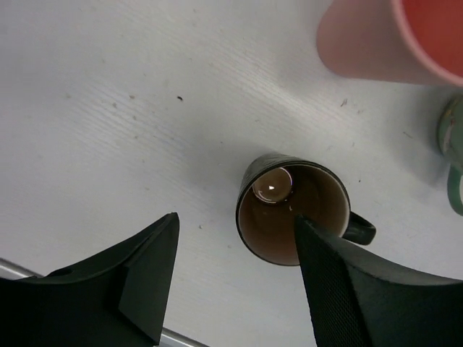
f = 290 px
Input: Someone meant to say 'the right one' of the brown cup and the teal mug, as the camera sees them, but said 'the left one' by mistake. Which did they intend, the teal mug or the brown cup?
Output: The teal mug.
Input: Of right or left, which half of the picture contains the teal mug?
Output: Right.
